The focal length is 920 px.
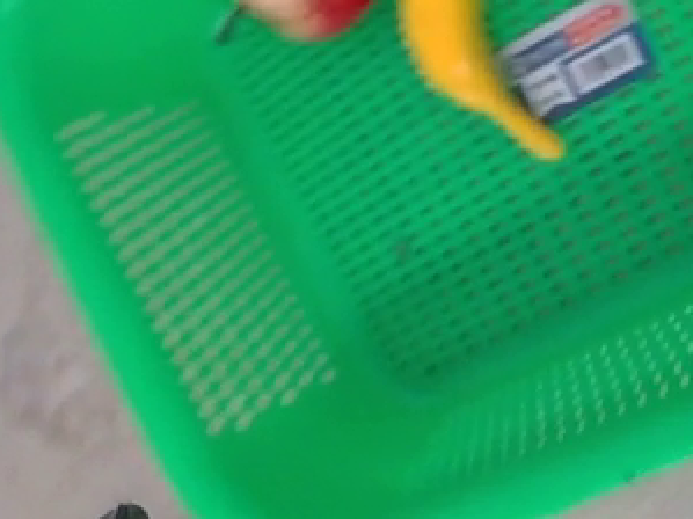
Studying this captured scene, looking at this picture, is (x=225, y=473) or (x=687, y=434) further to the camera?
(x=225, y=473)

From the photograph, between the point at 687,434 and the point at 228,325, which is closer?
the point at 687,434

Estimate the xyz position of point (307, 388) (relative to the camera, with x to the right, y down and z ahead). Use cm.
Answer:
(-1.5, 5.2, 37.6)

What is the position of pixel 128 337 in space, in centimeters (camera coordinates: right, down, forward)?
(-7.4, 2.7, 33.4)

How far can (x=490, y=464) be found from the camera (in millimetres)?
299

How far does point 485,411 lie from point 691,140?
5.04 inches

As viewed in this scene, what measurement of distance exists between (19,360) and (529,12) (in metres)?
0.332

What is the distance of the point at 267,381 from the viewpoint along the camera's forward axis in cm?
36.4

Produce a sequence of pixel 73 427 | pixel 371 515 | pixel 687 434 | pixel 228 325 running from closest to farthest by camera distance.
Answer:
1. pixel 687 434
2. pixel 371 515
3. pixel 228 325
4. pixel 73 427

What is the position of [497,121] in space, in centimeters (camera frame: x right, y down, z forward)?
(5.6, -5.2, 33.7)

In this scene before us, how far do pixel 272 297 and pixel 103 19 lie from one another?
0.407 ft

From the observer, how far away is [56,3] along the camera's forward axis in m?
0.344

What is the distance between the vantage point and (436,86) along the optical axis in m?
0.337

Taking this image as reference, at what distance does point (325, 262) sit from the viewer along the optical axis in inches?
15.86

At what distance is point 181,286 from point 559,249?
5.67 inches

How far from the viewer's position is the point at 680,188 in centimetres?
32.2

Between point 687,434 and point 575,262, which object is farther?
point 575,262

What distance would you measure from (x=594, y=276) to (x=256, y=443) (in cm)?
14.1

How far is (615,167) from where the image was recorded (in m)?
0.333

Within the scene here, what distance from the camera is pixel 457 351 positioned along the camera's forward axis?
14.93 inches

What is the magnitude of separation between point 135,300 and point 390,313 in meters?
0.107

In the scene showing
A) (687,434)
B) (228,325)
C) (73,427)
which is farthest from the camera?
(73,427)

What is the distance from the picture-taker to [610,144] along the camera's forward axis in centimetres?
33.3
